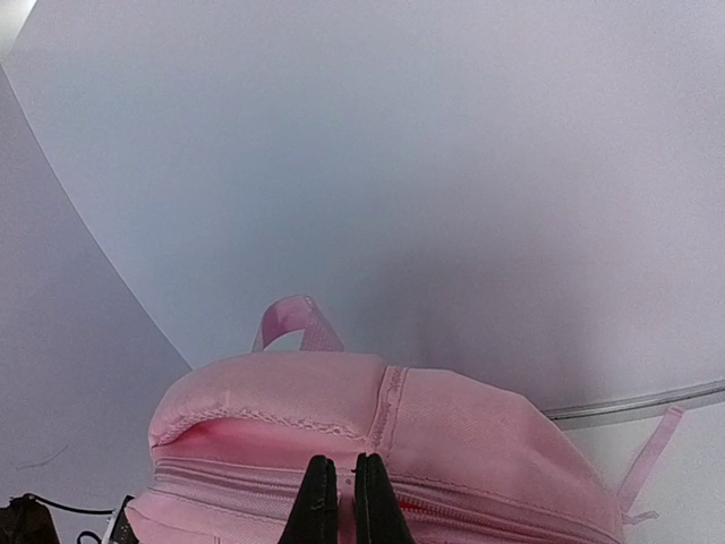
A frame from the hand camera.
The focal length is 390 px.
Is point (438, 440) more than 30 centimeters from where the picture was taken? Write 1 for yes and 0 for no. 0
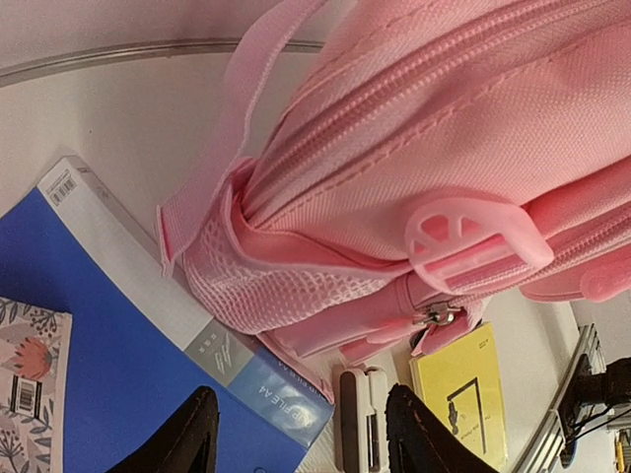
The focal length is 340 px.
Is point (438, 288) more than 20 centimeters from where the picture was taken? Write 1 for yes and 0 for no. 0
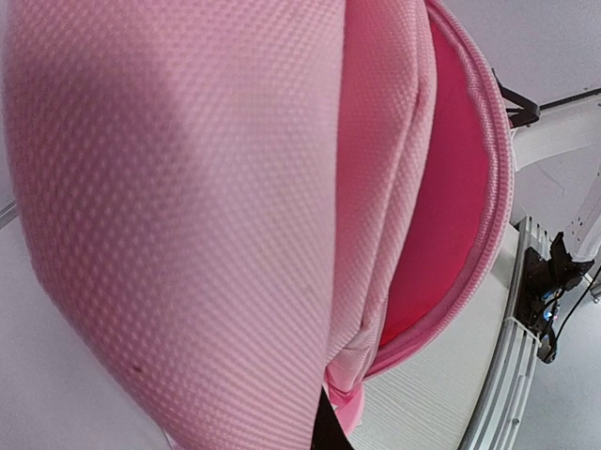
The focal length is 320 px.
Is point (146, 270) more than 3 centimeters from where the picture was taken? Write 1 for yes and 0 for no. 1
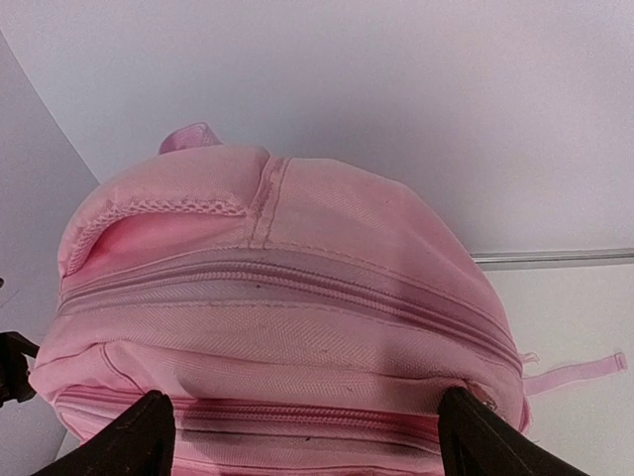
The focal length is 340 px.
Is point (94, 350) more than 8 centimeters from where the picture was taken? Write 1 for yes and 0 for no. 1
